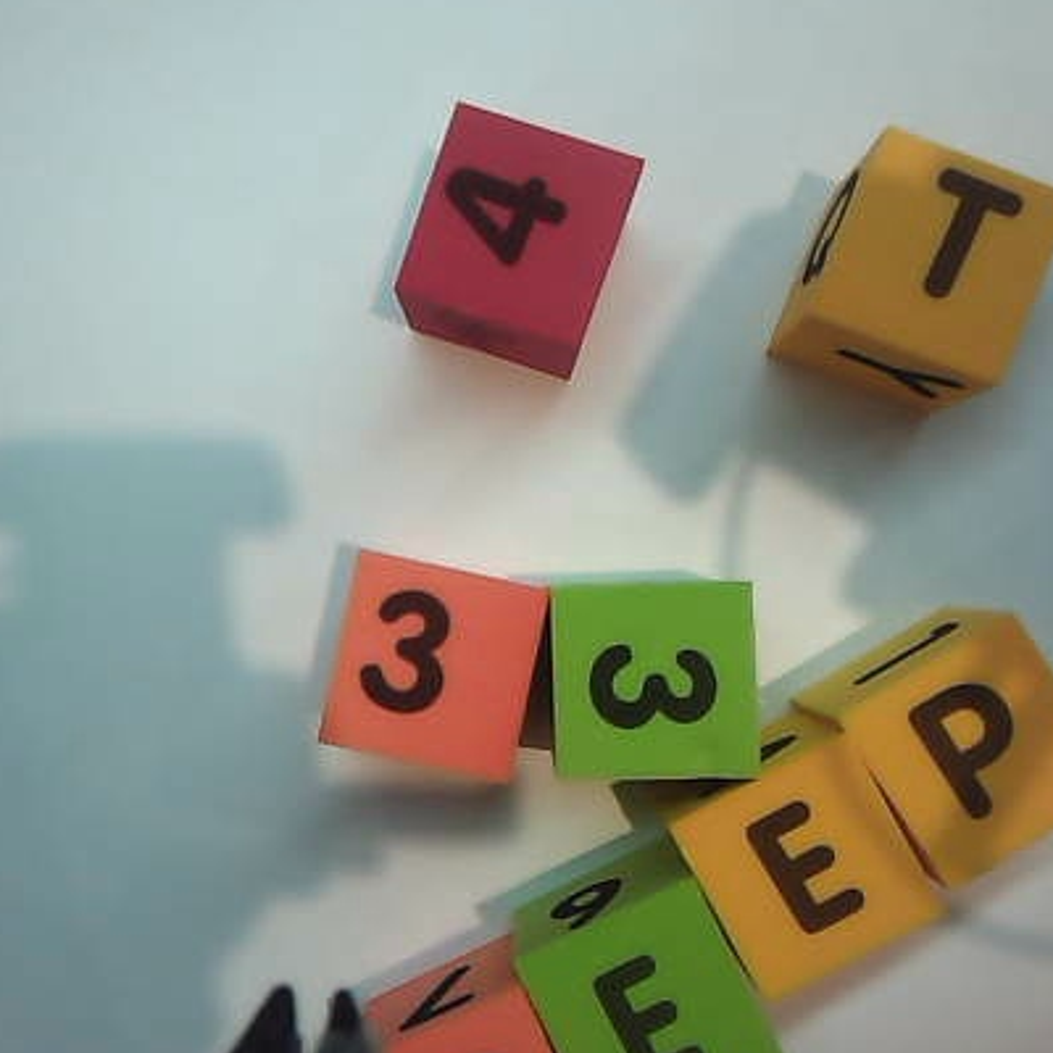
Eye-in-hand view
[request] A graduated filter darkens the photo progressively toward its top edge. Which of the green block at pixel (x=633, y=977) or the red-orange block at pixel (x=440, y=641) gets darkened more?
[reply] The red-orange block
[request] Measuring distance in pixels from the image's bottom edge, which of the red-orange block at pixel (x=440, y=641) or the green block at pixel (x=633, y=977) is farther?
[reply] The red-orange block
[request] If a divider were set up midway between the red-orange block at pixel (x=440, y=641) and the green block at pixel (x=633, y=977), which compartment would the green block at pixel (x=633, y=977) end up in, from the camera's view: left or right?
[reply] Right
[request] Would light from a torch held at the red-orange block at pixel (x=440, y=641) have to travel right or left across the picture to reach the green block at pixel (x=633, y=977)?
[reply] Right
